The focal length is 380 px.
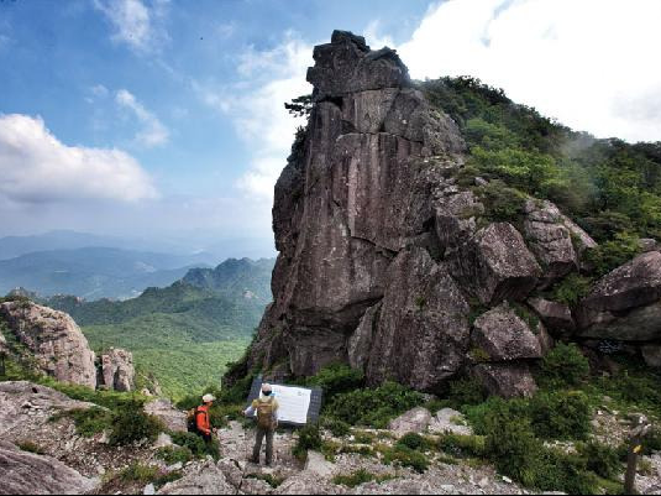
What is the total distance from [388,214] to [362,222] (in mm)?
1949

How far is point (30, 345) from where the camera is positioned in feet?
201

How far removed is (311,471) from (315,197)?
69.3ft

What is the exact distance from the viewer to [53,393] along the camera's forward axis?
22.3 m

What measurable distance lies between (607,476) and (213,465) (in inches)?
478

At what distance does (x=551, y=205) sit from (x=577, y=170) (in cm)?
758

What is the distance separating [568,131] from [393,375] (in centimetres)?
3454

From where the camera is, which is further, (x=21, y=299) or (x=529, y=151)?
(x=21, y=299)

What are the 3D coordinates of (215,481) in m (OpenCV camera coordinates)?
(-3.05, 6.20, 9.95)

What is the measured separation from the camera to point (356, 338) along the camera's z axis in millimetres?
25194

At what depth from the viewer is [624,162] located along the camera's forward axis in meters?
32.1

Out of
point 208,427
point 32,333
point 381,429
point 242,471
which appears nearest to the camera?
point 242,471

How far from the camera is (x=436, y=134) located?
27.4 metres

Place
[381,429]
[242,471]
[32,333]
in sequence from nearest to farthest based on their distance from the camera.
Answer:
[242,471] → [381,429] → [32,333]

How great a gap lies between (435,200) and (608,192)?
10.9 m

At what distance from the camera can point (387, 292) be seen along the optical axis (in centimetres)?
2428

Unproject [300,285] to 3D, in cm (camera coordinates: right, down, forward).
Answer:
(-227, 284, 2880)

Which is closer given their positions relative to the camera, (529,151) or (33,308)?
(529,151)

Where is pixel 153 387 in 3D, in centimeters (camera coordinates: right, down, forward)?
(-3674, 2903, 7784)

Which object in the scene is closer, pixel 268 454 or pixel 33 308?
pixel 268 454

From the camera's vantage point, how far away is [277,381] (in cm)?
2986

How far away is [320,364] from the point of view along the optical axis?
93.3 feet

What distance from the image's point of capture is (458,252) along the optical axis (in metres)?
20.8
